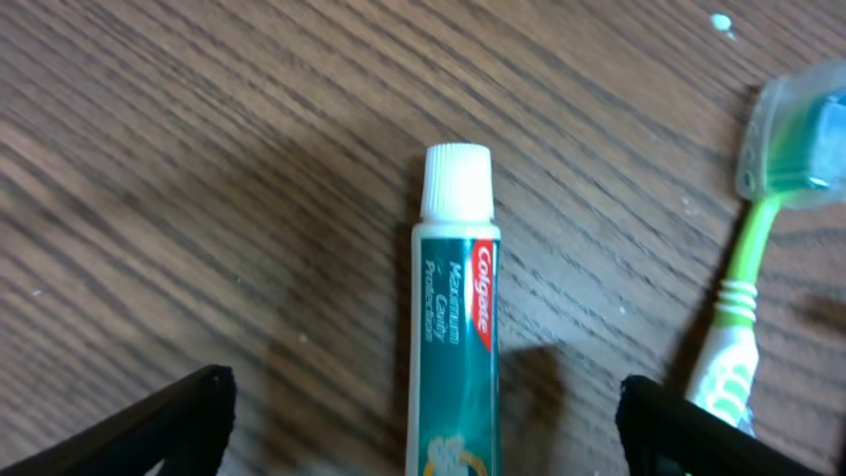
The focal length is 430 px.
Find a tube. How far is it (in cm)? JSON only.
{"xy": [454, 392], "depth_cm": 9.4}
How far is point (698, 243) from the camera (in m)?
0.123
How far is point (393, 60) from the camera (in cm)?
12.4
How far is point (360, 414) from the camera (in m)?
0.113
